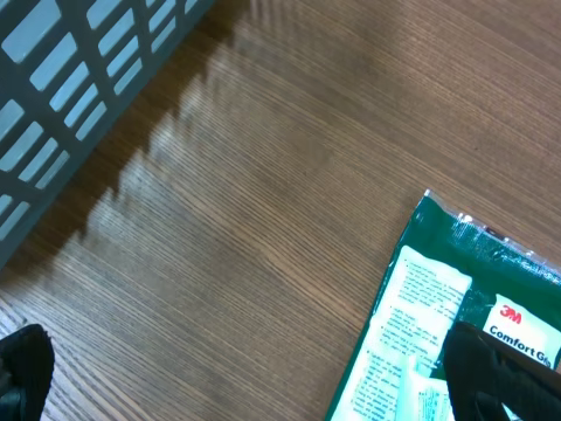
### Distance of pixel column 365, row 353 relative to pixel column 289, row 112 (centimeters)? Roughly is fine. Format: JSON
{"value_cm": 18}

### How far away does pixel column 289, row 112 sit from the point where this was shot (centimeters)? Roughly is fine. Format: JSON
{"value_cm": 30}

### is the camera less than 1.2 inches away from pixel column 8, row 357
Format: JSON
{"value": false}

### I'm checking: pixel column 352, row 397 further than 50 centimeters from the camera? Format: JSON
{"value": false}

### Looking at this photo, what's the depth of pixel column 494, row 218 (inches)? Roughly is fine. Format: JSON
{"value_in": 12}

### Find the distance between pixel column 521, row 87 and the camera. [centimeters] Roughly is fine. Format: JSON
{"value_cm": 33}

